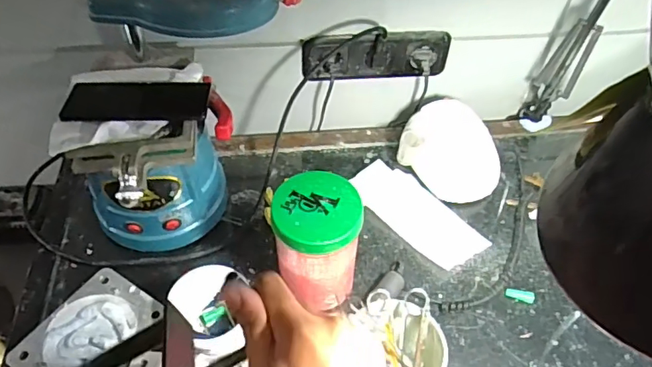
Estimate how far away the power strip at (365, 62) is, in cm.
77.0
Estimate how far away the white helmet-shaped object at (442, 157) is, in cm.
75.9
